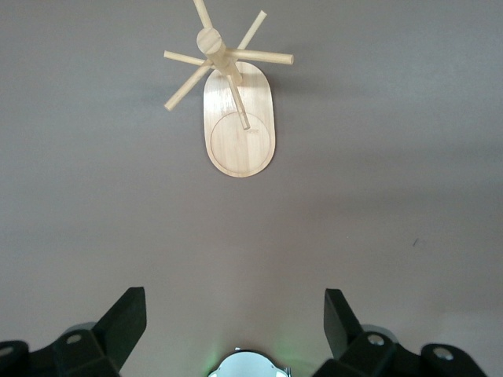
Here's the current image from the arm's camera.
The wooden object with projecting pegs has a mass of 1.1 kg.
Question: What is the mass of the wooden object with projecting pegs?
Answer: 1.1 kg

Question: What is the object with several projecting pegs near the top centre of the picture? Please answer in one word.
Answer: Rack

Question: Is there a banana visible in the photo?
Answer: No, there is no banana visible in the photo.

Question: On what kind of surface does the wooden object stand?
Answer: It stands on a plain, smooth grey surface.

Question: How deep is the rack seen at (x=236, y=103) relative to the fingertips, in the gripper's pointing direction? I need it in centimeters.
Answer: 27.8 cm or so.

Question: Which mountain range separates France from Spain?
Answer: The Pyrenees separate France from Spain.

